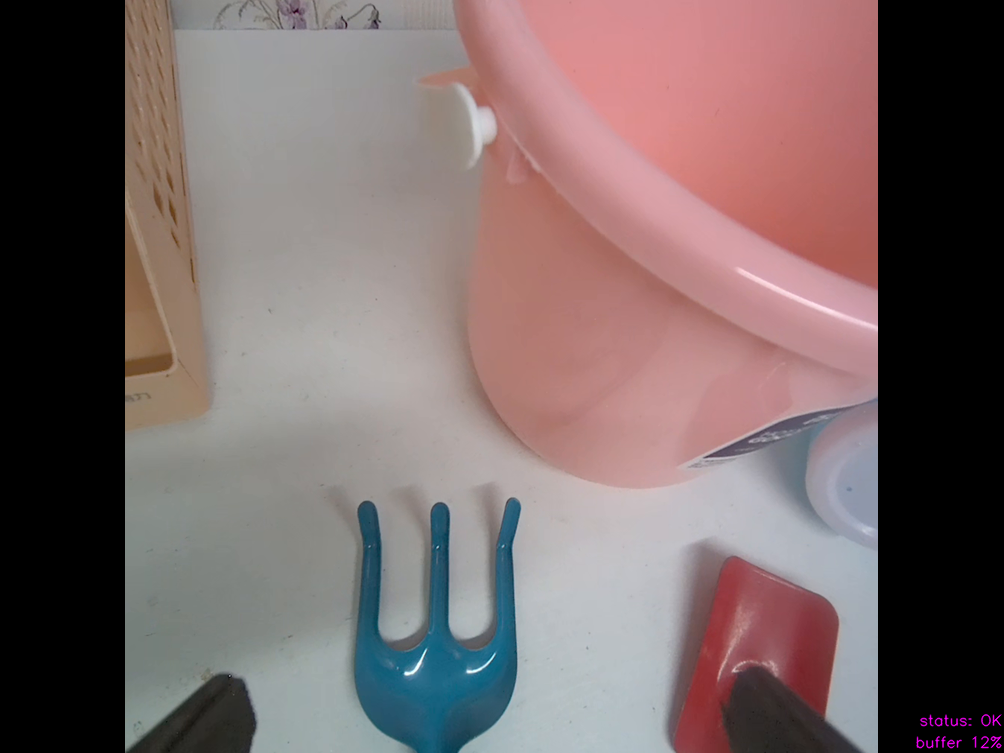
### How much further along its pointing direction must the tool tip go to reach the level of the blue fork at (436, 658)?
Approx. 9cm.

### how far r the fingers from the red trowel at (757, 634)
21cm from the fingertips.

